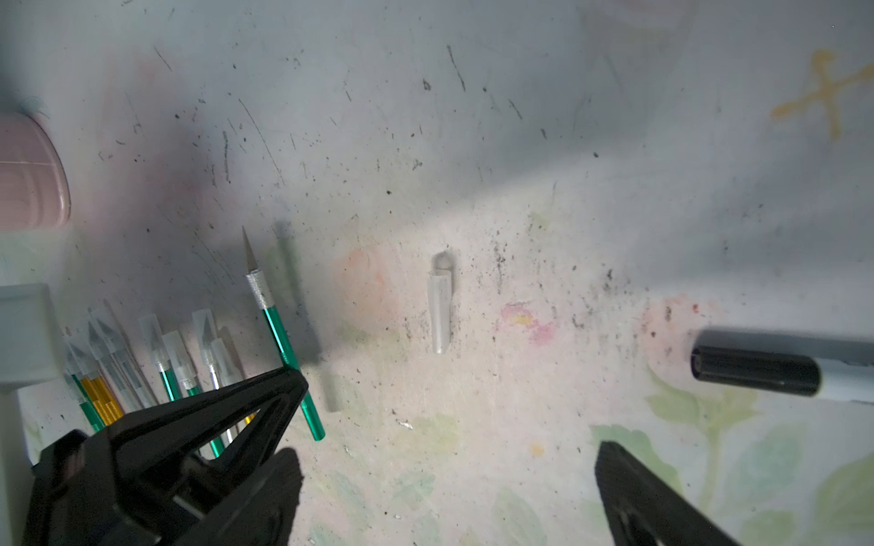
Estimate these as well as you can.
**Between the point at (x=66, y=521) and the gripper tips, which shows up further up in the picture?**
The gripper tips

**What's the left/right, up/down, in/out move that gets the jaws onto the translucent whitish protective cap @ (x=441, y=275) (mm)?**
Left by 1 millimetre, up by 18 millimetres and forward by 85 millimetres

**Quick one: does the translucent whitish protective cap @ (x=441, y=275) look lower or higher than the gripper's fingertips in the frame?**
Higher

